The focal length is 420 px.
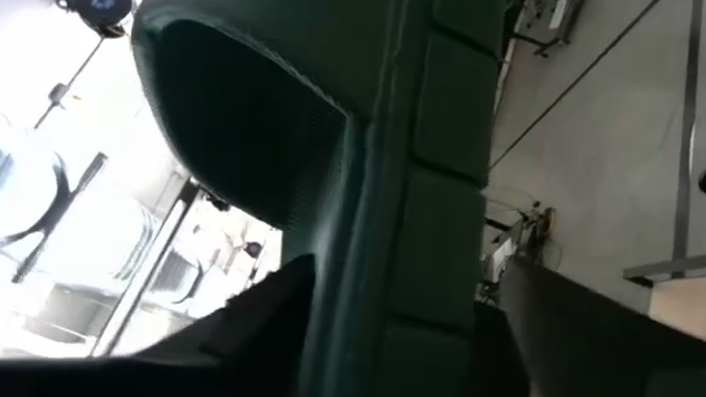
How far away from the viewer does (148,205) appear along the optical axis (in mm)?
3733

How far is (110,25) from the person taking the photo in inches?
89.94

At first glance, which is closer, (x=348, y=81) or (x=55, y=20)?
(x=348, y=81)

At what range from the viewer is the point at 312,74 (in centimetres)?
8.4

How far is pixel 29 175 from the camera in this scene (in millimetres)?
1855

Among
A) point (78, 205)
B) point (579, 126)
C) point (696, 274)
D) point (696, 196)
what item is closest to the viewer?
point (696, 274)

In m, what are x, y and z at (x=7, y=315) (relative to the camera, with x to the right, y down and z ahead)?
(-2.029, 0.691, 2.547)

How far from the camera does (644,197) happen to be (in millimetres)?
2037

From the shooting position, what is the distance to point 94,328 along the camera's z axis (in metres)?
3.205

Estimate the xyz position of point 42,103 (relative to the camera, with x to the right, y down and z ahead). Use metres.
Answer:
(-1.736, -0.534, 2.415)

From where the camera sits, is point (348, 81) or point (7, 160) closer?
point (348, 81)

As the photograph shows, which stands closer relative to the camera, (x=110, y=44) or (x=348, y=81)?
(x=348, y=81)

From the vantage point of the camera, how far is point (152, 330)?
407.0cm

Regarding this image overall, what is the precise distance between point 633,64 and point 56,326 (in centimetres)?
422.6

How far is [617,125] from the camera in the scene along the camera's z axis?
2.546 m

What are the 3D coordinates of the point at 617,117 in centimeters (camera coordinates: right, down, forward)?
(168.4, -51.7, 257.7)

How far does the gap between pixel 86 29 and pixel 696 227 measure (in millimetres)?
3293

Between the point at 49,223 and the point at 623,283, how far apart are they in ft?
9.166

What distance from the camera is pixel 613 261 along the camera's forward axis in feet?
6.903

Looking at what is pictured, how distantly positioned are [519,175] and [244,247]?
308.9cm

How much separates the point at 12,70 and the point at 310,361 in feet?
9.149

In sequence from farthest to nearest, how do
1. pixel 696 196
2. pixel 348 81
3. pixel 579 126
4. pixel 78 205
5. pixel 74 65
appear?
1. pixel 579 126
2. pixel 74 65
3. pixel 78 205
4. pixel 696 196
5. pixel 348 81

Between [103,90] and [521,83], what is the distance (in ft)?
13.660
